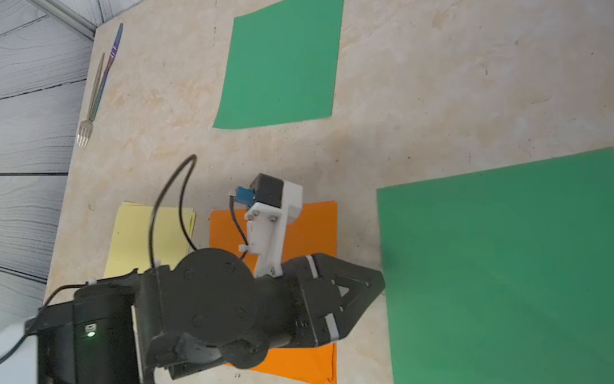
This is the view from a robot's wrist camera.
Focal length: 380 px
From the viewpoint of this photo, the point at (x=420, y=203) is 42.2 cm away.
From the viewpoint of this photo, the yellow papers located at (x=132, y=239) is 59.4 cm away.
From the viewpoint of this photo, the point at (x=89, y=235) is 65.0 cm away.
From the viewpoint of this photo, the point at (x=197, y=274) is 22.4 cm away.
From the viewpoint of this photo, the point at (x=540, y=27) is 41.2 cm away.
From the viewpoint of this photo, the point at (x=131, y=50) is 71.0 cm away.
